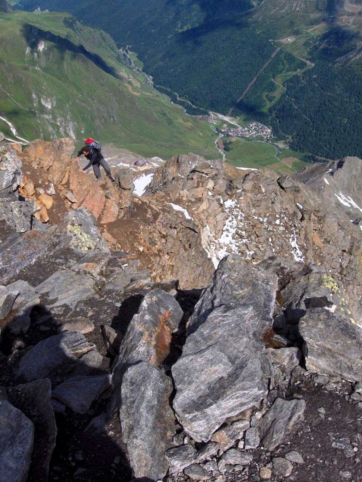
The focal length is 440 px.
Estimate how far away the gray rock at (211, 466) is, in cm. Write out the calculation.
Opposite edges: (203, 465), (217, 465)
Actual span: about 31.7 cm
Span in pixels = 217 - 203 = 14 px
Depth = focal length * actual span / span in pixels = 440 * 31.7 / 14 = 996.3 cm
